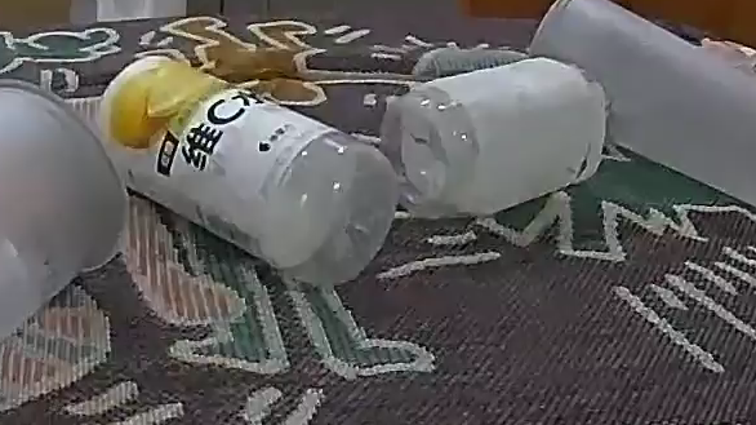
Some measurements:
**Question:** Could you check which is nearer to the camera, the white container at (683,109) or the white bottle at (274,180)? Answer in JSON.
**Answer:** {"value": "white bottle"}

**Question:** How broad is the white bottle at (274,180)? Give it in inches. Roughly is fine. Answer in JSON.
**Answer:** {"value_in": 2}

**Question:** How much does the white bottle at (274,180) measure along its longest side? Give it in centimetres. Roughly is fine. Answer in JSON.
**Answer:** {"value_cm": 14}

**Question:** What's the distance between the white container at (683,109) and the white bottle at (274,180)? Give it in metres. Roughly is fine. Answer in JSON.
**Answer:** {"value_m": 0.26}

